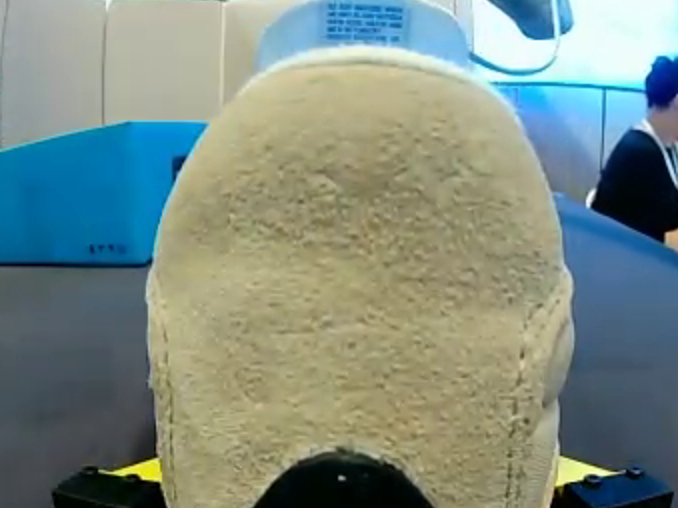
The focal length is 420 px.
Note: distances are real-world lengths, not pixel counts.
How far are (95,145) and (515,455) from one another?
16.57 inches

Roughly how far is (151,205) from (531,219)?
15.71 inches

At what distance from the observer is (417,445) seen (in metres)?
0.064

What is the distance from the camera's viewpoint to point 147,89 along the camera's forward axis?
2319 mm

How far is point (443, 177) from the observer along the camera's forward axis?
0.069 m

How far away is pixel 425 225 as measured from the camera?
70mm

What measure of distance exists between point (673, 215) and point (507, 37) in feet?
3.794

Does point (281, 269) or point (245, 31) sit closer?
point (281, 269)

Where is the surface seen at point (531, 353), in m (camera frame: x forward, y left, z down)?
(0.068, -0.034, 0.017)

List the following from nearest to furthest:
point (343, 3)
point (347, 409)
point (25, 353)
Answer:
point (347, 409) < point (343, 3) < point (25, 353)

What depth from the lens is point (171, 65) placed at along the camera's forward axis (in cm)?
237.3

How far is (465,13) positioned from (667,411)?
7.618 ft

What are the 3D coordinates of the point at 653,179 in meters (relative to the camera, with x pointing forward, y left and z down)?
(1.005, -0.935, -0.250)

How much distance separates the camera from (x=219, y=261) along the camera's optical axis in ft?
0.242

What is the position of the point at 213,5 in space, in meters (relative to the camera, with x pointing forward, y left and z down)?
(2.419, 0.866, -1.694)

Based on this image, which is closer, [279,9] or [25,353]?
[25,353]

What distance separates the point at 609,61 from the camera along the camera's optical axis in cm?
139.1

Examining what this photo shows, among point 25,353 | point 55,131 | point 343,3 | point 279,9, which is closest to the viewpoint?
point 343,3

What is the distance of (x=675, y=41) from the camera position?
1.139 meters

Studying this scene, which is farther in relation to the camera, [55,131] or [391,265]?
[55,131]

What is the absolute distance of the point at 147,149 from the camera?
381mm

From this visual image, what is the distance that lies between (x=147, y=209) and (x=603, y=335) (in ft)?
1.337

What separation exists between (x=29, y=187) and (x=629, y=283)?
62.8 cm
